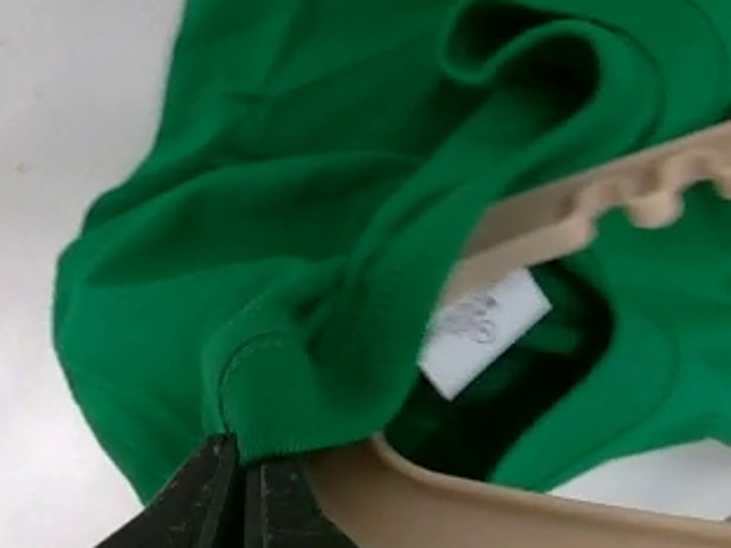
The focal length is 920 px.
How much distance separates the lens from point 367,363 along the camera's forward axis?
0.149 meters

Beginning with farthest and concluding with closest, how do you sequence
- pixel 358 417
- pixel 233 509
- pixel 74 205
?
pixel 74 205 → pixel 358 417 → pixel 233 509

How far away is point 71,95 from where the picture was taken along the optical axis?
0.907 feet

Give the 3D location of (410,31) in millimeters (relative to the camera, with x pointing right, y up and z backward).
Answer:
(11, 64, -255)

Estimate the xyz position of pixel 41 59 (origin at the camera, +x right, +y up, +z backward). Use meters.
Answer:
(-0.097, 0.064, -0.273)

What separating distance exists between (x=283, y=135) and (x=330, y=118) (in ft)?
0.045

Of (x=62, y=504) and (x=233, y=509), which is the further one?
(x=62, y=504)

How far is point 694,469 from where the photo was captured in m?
0.318

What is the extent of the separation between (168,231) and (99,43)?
7.7cm

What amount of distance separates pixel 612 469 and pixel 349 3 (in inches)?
6.95

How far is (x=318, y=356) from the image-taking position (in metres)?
0.151

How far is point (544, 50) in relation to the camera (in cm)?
19.1

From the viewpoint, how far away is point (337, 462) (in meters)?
0.151

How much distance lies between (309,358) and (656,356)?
0.385ft

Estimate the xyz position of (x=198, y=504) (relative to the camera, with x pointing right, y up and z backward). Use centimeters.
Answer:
(-2.0, -2.8, -10.8)

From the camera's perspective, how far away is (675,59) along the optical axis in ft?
0.627

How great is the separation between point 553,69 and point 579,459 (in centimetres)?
10.0

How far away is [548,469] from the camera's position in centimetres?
23.2

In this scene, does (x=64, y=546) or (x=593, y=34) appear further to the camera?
(x=64, y=546)

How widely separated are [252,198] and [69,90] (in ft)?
0.262

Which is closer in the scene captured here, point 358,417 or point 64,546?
point 358,417

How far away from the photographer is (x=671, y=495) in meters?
0.321

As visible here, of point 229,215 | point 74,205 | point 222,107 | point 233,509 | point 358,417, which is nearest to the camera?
point 233,509
